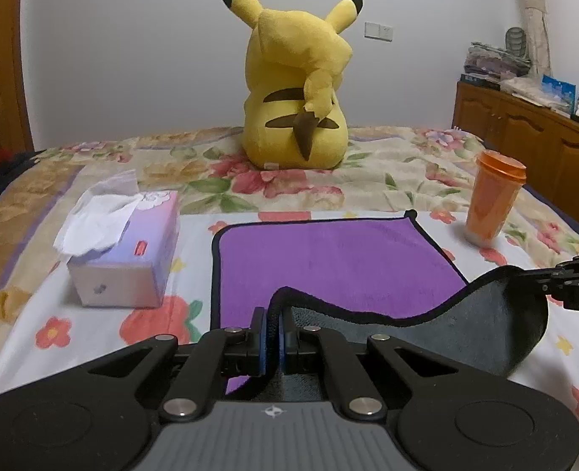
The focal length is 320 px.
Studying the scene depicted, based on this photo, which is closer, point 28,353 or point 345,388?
point 345,388

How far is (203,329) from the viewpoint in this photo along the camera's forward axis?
26.0 cm

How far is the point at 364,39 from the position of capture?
1.407 metres

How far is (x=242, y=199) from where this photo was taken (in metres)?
0.522

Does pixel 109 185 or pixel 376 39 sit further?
pixel 376 39

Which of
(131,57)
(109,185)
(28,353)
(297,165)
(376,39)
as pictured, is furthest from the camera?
(376,39)

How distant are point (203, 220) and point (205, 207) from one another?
7.9cm

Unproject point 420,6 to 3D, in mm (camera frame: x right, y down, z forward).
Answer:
(758, -1303, 1312)

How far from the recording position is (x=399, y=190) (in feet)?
1.949

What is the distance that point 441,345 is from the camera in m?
0.205

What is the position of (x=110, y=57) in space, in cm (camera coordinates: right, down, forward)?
(-88.9, -90.8, 120.2)

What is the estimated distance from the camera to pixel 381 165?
2.310 feet

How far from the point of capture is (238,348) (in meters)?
0.097

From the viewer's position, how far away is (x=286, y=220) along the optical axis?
0.430 metres

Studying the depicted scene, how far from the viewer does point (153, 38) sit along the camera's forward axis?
1211 mm

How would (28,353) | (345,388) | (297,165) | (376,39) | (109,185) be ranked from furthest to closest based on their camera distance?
1. (376,39)
2. (297,165)
3. (109,185)
4. (28,353)
5. (345,388)

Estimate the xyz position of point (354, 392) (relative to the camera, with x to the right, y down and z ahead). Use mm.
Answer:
(15, 35, 64)

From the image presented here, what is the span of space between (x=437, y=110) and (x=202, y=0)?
1.470m

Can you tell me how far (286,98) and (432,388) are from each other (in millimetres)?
614

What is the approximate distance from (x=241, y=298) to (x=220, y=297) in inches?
0.77

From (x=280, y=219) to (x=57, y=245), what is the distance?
286mm

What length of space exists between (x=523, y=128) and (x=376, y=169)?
1.147 metres
